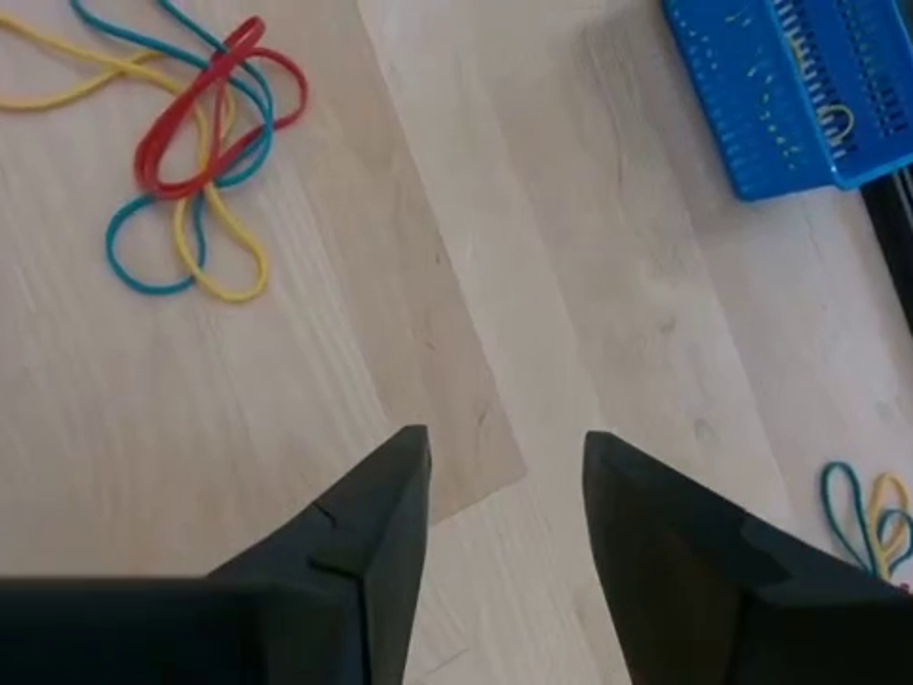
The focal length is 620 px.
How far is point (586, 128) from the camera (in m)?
0.29
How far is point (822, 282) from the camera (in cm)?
35.3
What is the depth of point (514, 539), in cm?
23.7
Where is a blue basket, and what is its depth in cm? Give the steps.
Location: (858, 120)
Endpoints: (705, 115), (907, 36)
Size in pixels = sqrt((907 - 705)^2 + (115 - 36)^2) = 217 px
Real size: about 11.8 cm
Depth = focal length * real size / size in pixels = 620 * 11.8 / 217 = 33.7 cm
